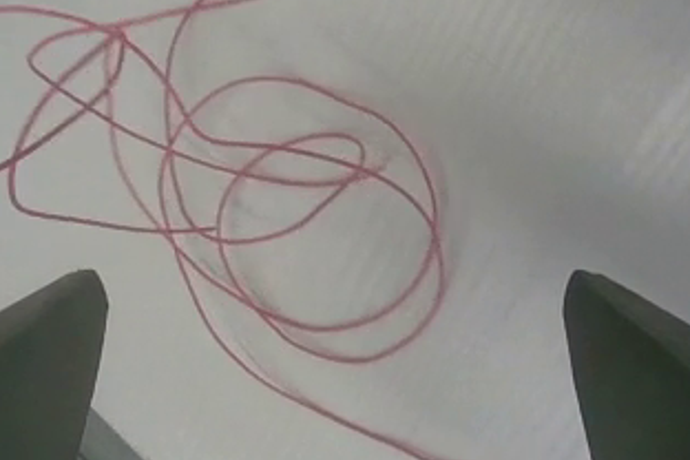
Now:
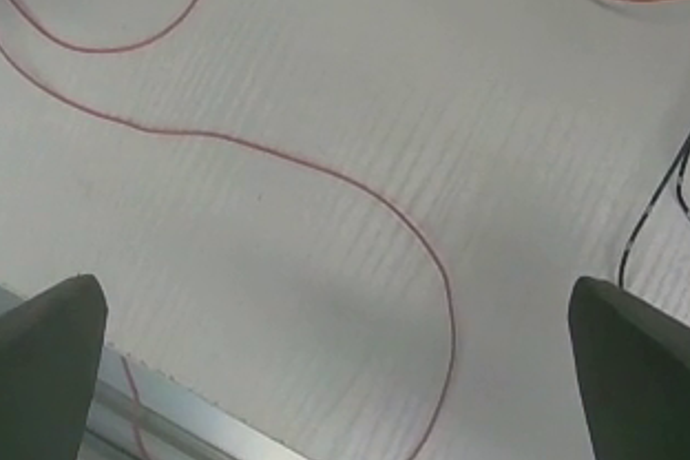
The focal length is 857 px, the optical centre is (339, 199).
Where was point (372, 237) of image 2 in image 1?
out of view
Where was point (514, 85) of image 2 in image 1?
out of view
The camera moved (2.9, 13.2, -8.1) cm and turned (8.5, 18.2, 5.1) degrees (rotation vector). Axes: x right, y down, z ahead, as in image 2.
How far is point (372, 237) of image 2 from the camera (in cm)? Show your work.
Match in image 1: out of view, so can't triangulate
Estimated depth ≈ 29.4 cm
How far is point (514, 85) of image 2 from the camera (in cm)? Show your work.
Match in image 1: out of view, so can't triangulate
Estimated depth ≈ 28.9 cm
